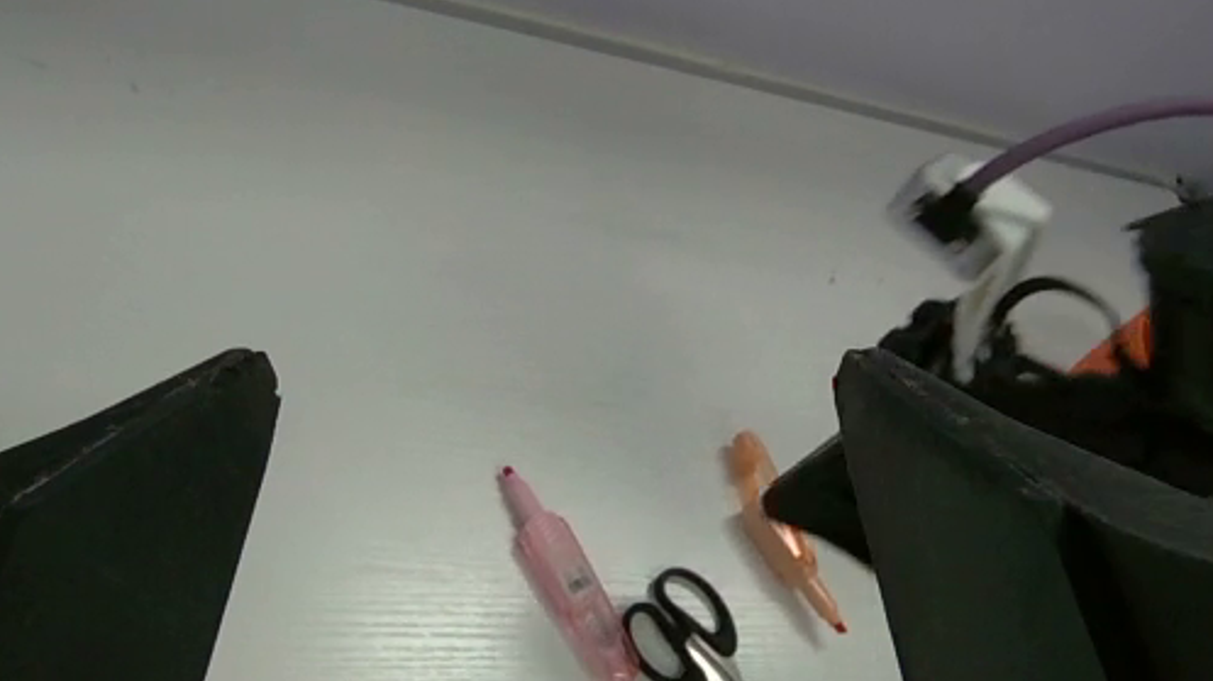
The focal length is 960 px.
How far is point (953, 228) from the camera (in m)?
0.326
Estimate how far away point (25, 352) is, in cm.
43.1
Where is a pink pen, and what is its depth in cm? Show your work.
Pixel: (547, 550)
Edge pixels: (535, 591), (589, 562)
Apparent size = √((589 − 535)² + (591 − 562)²) = 61 px
Real size ≈ 2.9 cm
Depth = focal length × real size ÷ apparent size = 960 × 2.9 ÷ 61 = 45.6 cm
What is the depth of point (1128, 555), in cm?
7.1
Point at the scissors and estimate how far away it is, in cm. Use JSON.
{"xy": [706, 648], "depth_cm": 46.4}
